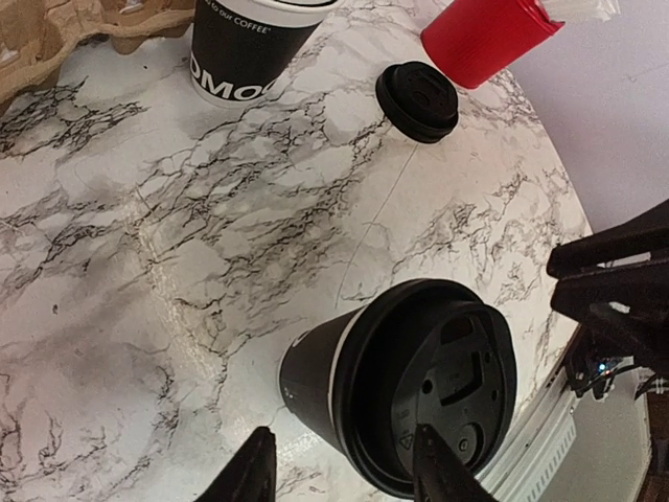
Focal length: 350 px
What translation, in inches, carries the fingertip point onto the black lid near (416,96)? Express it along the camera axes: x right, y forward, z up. 2.7, 8.1, 8.0
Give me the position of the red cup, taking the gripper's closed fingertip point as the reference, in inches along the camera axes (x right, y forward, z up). 6.0, 9.1, 11.9
